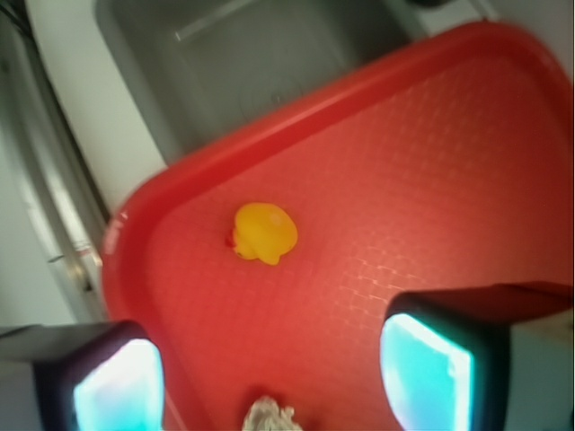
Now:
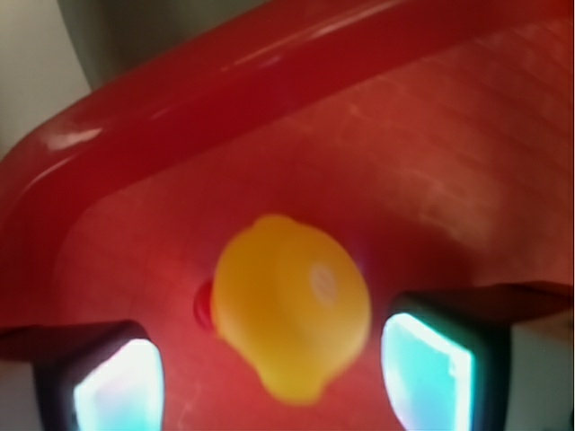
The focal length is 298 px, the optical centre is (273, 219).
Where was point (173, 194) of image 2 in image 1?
[211, 202]
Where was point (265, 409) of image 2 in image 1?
[261, 307]
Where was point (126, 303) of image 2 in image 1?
[187, 258]
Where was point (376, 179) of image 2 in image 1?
[298, 186]
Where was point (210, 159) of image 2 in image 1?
[227, 185]
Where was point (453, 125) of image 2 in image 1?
[325, 162]
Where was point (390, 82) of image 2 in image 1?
[298, 148]
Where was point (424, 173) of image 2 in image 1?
[317, 182]
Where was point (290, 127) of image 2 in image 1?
[260, 169]
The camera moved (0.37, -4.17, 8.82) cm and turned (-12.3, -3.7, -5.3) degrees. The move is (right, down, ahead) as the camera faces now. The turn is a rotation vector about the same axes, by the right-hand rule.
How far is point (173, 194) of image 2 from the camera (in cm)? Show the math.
In image 1: (211, 202)
Lens distortion: small
Corrected for the turn = (211, 202) rotated by (12.3, 3.7, 5.3) degrees = (234, 132)
Shift in y = 132 - 194 = -62 px
Pixels from centre = 132 - 219 = -87 px
Depth = (focal length * move down - pixels from centre * move ahead) / shift = (298 * (-4.17) - (-87) * 8.82) / (-62) = (-1242.66 - (-767.34)) / (-62) = -475.32 / (-62) = 7.7 cm
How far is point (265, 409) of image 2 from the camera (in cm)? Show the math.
In image 1: (261, 307)
Lens distortion: too large to triangulate
Estimated depth: about 8.2 cm
